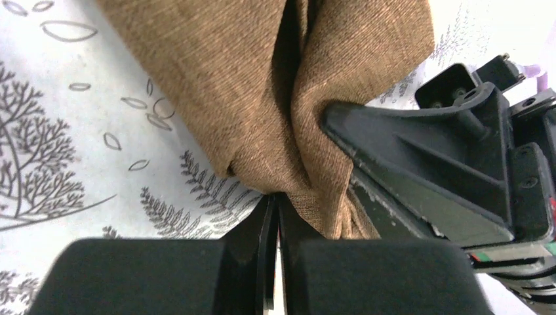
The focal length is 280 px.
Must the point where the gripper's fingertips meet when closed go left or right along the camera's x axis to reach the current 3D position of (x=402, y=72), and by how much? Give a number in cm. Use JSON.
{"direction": "right", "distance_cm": 5.1}

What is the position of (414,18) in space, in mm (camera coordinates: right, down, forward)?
(47, -49, 97)

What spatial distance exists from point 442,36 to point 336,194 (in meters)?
0.19

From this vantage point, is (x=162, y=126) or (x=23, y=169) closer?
(x=23, y=169)

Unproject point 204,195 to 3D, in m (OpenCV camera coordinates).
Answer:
(-0.032, 0.015, 0.122)

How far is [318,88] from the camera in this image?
10.3 cm

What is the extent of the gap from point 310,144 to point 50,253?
9.4cm

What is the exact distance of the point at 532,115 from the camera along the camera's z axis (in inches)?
5.76

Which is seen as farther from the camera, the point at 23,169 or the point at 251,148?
the point at 251,148

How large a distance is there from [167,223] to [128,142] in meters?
0.04

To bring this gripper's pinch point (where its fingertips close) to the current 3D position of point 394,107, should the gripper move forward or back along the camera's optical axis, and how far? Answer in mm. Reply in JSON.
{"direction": "forward", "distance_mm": 64}

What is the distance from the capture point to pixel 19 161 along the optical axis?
0.244 ft

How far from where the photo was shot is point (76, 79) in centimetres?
7.6

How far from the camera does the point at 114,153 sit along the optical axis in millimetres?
90

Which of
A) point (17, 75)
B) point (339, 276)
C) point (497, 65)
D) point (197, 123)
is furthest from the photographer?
point (497, 65)

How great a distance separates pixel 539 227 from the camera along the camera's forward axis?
0.10m

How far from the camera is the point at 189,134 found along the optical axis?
10.5 centimetres

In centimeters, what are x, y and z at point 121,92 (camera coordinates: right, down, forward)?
(-4.8, -2.0, 8.5)

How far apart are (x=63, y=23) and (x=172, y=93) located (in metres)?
0.03

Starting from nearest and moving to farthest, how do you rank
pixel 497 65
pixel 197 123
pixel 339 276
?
pixel 339 276, pixel 197 123, pixel 497 65

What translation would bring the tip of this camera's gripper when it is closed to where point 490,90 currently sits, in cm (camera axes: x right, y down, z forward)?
(11.6, -5.6, 0.0)

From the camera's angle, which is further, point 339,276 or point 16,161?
point 16,161

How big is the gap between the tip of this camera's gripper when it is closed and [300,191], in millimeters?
22

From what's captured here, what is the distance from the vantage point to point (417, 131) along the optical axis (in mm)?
125

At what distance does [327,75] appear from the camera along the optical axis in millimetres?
101

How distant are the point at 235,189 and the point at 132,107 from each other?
0.194 ft

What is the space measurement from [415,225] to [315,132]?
5.7 centimetres
